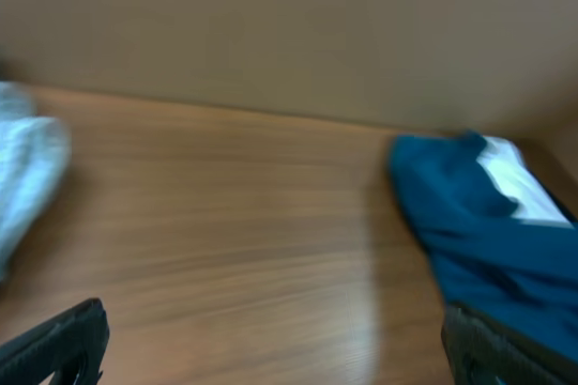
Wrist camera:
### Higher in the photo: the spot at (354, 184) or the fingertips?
The spot at (354, 184) is higher in the photo.

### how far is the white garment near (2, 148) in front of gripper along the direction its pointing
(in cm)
About 17 cm.

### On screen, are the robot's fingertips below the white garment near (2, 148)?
Yes.

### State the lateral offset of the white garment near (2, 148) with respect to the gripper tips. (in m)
Close to 0.21 m to the left.

